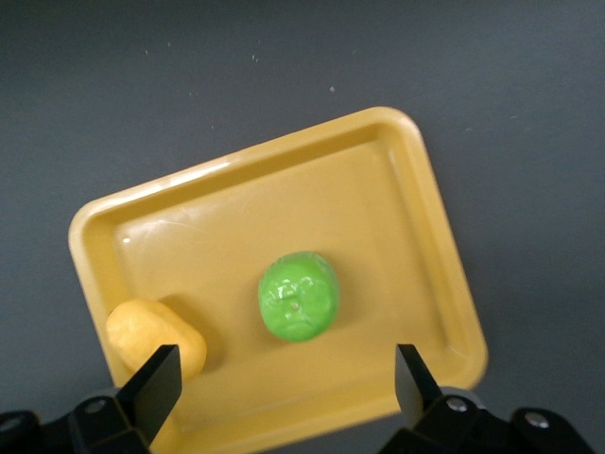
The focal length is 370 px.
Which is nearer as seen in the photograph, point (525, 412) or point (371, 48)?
point (525, 412)

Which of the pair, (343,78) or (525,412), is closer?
(525,412)

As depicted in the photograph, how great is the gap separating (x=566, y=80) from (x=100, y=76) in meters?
0.444

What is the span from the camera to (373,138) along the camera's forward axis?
343mm

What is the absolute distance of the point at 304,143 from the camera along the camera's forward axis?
0.327m

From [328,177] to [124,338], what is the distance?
225 mm

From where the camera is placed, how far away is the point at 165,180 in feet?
1.079

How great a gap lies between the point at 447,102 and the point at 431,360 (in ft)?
0.794

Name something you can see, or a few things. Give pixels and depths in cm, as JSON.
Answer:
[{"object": "apple", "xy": [299, 295], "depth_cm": 28.2}]

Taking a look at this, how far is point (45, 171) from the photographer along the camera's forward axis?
1.171 ft

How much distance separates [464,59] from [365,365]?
305 mm

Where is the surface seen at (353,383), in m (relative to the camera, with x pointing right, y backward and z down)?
(0.046, -0.350, 0.149)

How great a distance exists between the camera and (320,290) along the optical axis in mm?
285

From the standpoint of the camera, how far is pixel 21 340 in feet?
1.182

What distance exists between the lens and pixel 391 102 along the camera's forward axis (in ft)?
1.129

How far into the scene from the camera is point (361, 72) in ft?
1.131

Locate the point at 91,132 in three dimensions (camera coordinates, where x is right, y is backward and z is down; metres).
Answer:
(-0.209, -0.355, -0.094)

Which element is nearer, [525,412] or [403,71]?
[525,412]
